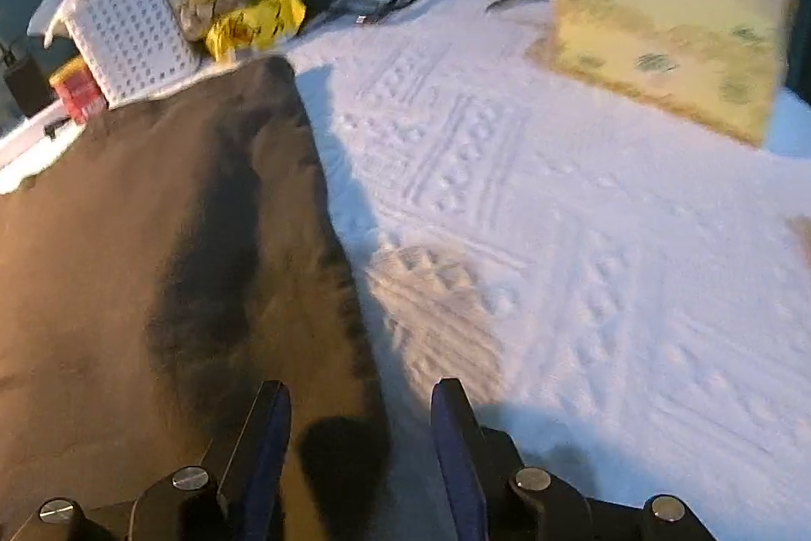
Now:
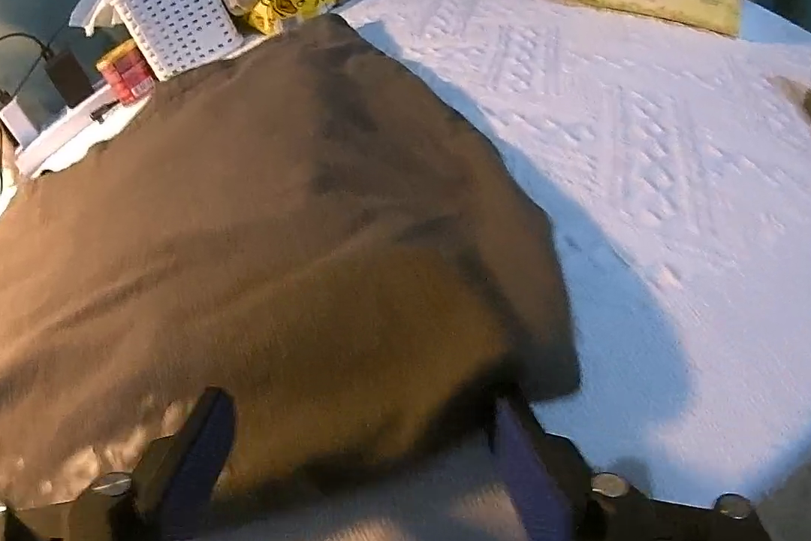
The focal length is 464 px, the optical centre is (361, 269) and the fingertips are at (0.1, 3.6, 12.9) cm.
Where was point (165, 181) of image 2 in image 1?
[75, 243]
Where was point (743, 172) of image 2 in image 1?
[710, 399]
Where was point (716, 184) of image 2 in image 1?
[659, 419]
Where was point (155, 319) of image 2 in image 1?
[46, 414]
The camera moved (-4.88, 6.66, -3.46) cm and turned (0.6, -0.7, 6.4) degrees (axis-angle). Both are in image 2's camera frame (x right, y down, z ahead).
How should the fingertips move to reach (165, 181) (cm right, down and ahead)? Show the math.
In image 1: (75, 243)
Lens distortion: too large to triangulate
Estimated depth ≈ 26.6 cm
Right of the camera ≈ -12.1 cm
Down from the camera ≈ -5.5 cm
Offset = (right, down, depth) - fingertips = (-12.1, -5.5, 26.6) - (0.1, 3.6, 12.9) = (-12.2, -9.1, 13.7) cm
Between the fingers? no
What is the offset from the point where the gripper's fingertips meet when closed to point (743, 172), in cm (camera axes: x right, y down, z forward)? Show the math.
In image 1: (710, 399)
Lens distortion: too large to triangulate
Estimated depth ≈ 13.8 cm
Right of the camera ≈ 15.6 cm
Down from the camera ≈ -4.0 cm
Offset = (right, down, depth) - fingertips = (15.6, -4.0, 13.8) - (0.1, 3.6, 12.9) = (15.5, -7.6, 0.9) cm
Between the fingers? no
